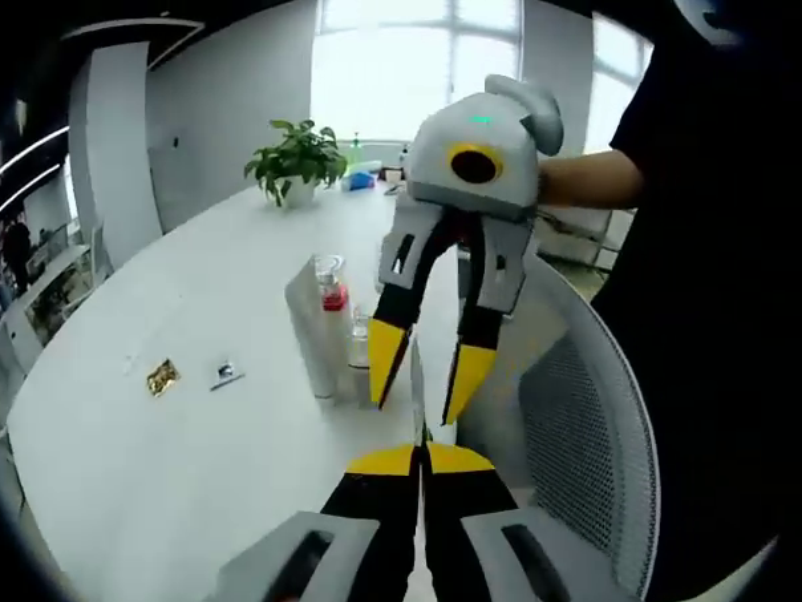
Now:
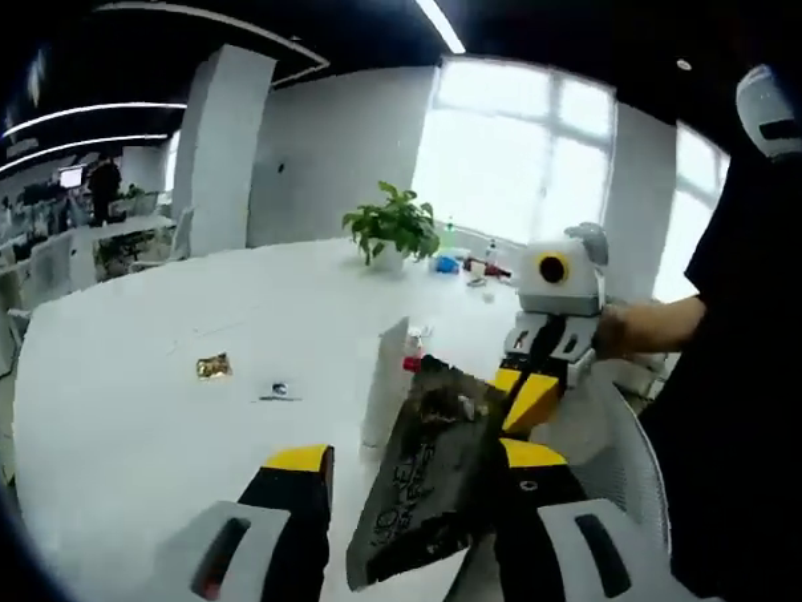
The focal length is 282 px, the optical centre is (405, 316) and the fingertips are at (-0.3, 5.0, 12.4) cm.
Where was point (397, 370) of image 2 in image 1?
[320, 313]
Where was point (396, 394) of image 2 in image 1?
[327, 339]
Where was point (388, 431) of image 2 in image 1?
[336, 378]
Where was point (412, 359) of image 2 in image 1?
[332, 298]
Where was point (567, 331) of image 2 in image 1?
[489, 247]
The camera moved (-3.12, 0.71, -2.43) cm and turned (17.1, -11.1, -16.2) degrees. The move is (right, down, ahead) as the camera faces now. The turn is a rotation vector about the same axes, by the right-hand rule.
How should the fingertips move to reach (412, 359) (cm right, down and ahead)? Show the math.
Match in image 1: (332, 298)
Lens distortion: small
Corrected for the turn = (332, 298) rotated by (-17.1, 11.1, 16.2) degrees = (383, 370)
Disparity in x = 383 - 412 = -29 px
Pixels from centre = 383 - 405 = -22 px
Depth = (focal length * move right - pixels from centre * move ahead) / disparity = (282 * (-3.12) - (-22) * (-2.43)) / (-29) = (-879.84 - 53.46) / (-29) = -933.3 / (-29) = 32.2 cm
Right of the camera = (x - centre x) * depth / focal length = (412 - 405) * 32.2 / 282 = 0.8 cm
Down from the camera = (y - centre y) * depth / focal length = (359 - 316) * 32.2 / 282 = 4.9 cm
From the fingertips = (right, down, depth) - fingertips = (0.8, 4.9, 32.2) - (-0.3, 5.0, 12.4) = (1.1, -0.1, 19.8) cm
Is that point where the fingertips would close? no
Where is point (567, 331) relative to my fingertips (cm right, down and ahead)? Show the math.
Match in image 1: (489, 247)
Lens distortion: too large to triangulate
Estimated depth: about 20.2 cm
Right of the camera: about 13.1 cm
Down from the camera: about 1.2 cm
From the fingertips = (right, down, depth) - fingertips = (13.1, 1.2, 20.2) - (-0.3, 5.0, 12.4) = (13.4, -3.8, 7.8) cm
Is that point where the fingertips would close? no
